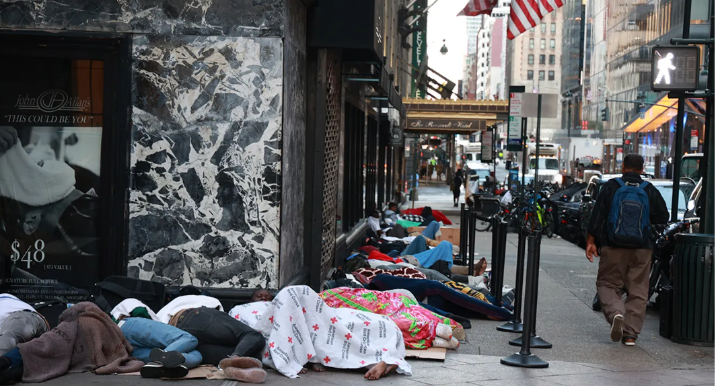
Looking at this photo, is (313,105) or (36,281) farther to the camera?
(313,105)

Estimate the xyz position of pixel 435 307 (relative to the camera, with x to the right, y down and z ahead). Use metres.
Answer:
(0.80, 1.19, 9.15)

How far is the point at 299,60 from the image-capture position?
9195mm

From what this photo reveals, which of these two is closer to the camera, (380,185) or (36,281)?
(36,281)

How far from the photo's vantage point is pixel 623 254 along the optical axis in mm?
8625

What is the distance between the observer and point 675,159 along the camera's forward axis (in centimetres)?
1248

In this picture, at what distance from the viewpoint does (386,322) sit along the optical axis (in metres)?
7.07

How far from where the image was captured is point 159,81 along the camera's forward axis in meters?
8.09

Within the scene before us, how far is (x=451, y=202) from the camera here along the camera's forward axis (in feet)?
138

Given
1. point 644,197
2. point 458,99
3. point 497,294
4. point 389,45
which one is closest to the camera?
point 644,197

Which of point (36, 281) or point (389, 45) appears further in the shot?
point (389, 45)

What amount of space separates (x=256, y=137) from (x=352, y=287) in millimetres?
2192

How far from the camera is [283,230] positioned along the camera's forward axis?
27.6ft

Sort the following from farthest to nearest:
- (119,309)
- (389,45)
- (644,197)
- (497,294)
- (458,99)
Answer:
(458,99) → (389,45) → (497,294) → (644,197) → (119,309)

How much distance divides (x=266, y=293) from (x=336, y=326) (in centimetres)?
129

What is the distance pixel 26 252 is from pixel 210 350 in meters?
2.73

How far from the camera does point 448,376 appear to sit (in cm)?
669

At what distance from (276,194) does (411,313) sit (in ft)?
5.47

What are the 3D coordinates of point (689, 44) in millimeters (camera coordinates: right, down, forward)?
(4191, -1877, 11172)

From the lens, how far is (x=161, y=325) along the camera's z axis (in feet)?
21.7

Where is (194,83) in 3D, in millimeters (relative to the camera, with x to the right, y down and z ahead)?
(-1499, -1005, 8117)

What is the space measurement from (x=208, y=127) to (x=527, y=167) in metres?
71.7

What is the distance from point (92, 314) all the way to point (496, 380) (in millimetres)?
2999
